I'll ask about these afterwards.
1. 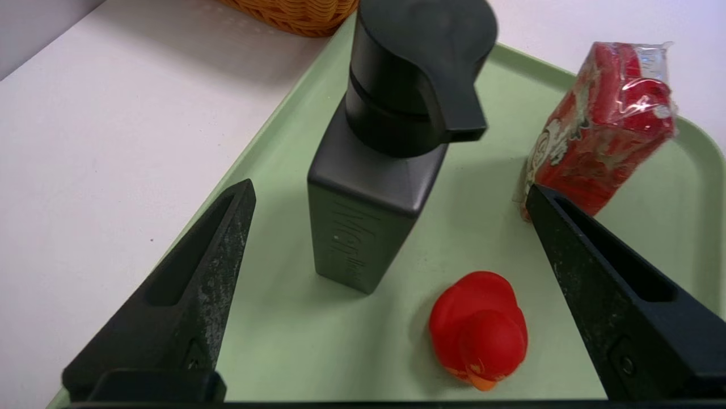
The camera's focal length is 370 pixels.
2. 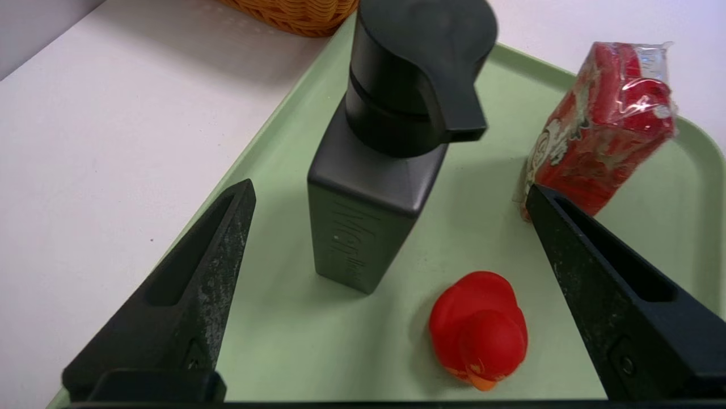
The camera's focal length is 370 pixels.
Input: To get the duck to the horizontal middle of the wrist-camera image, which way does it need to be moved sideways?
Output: left
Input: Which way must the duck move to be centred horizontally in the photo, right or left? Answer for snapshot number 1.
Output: left
